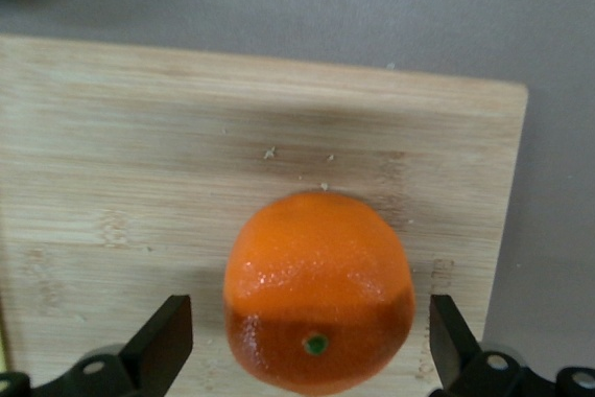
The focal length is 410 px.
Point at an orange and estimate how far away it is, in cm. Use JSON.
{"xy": [318, 297], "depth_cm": 13.2}
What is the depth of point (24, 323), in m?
0.190
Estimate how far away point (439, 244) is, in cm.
18.9
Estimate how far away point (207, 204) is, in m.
0.181
